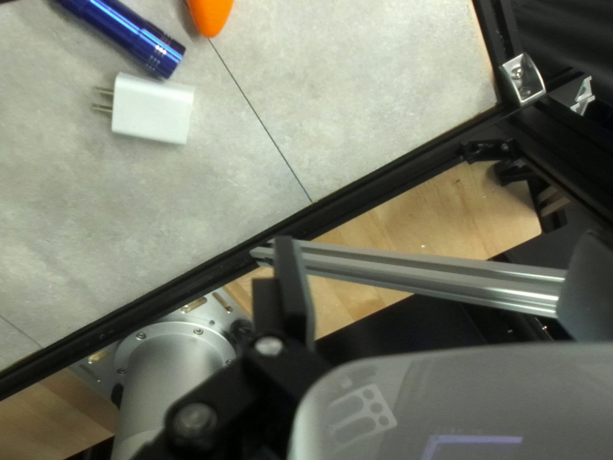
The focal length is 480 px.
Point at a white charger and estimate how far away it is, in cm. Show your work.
Location: (153, 109)
Edge pixels: (111, 101), (190, 117)
Size in pixels = √((190 - 111)² + (117 - 101)²) = 81 px
Actual size ≈ 5.3 cm
Depth = focal length · actual size / size in pixels = 480 · 5.3 / 81 = 31.4 cm
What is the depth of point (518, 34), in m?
0.337
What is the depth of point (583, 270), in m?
0.144
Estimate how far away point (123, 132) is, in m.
0.334
